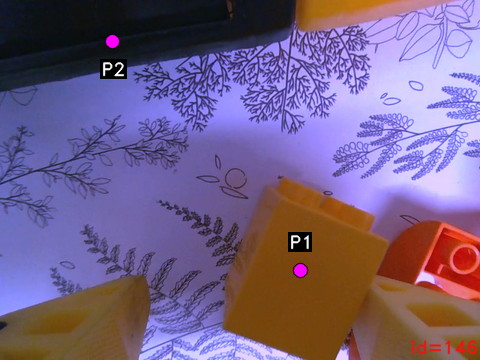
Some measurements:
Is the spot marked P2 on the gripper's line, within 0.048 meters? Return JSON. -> {"answer": false}
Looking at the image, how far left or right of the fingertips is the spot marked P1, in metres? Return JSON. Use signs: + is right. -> {"right_m": 0.013}
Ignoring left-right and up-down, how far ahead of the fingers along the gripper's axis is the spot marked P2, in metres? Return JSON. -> {"answer_m": 0.005}
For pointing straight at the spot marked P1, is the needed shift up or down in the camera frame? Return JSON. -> {"answer": "up"}
